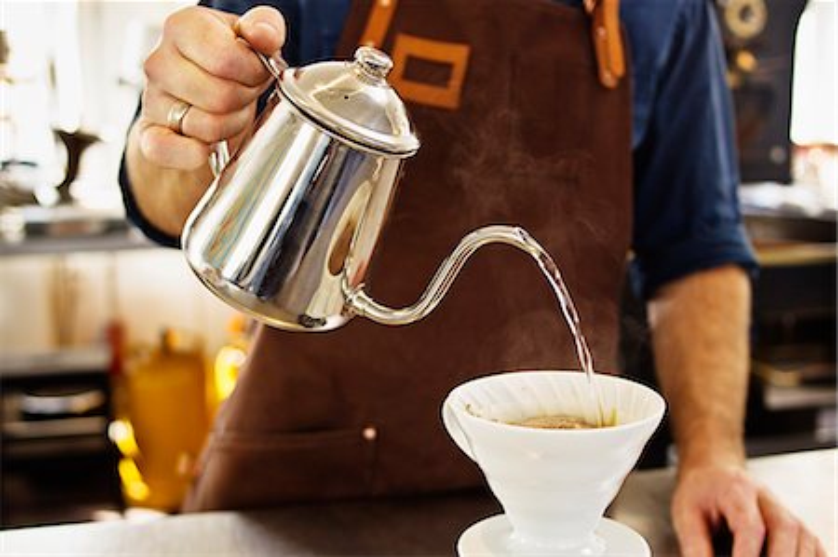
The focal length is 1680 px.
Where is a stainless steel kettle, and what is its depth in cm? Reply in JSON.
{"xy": [317, 200], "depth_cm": 91.7}
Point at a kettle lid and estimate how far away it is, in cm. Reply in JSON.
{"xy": [354, 101], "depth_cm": 89.0}
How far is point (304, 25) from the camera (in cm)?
120.6
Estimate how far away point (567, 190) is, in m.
1.213
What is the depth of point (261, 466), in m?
1.188
